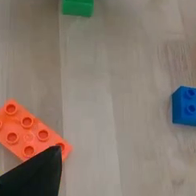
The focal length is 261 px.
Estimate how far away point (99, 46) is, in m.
0.26
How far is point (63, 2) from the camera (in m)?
0.25
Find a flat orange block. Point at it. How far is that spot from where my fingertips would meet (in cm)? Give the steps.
Where the fingertips would meet: at (133, 156), depth ≈ 10.9 cm
Flat orange block: at (24, 133), depth ≈ 19.4 cm
Forward = object depth − fingertip depth = 19.4 − 10.9 = 8.5 cm
Right of the fingertips ≈ -7.3 cm
Down from the fingertips ≈ -0.2 cm
Distance = √(forward² + right² + down²) = √(8.5² + (-7.3)² + (-0.2)²) = 11.2 cm
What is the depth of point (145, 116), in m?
0.24
